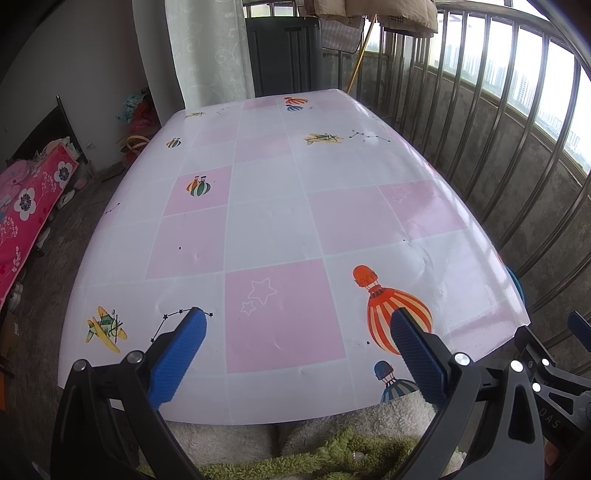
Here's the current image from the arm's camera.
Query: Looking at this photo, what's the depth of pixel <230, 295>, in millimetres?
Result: 205 millimetres, roughly.
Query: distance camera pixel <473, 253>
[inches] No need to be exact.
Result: Looks like 8 inches.
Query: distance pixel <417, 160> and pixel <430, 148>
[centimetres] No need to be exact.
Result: 102 centimetres
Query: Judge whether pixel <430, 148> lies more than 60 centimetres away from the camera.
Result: yes
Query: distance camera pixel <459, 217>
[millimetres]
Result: Depth: 251 millimetres.
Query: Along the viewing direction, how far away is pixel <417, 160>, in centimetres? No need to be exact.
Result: I'd say 33 centimetres.
